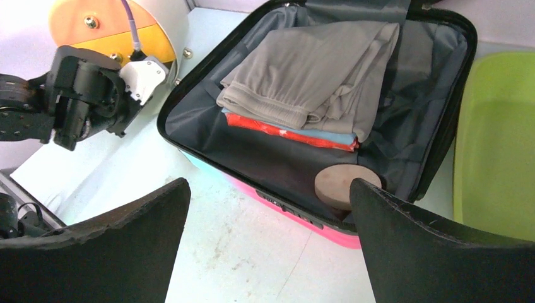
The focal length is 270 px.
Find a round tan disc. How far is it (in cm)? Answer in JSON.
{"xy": [335, 178], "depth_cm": 38.4}
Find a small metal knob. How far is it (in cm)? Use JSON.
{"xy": [89, 20], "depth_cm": 48.6}
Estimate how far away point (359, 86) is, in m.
0.43
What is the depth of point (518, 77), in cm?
42.5
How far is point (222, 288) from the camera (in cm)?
38.6
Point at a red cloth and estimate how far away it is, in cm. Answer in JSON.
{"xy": [236, 121], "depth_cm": 47.8}
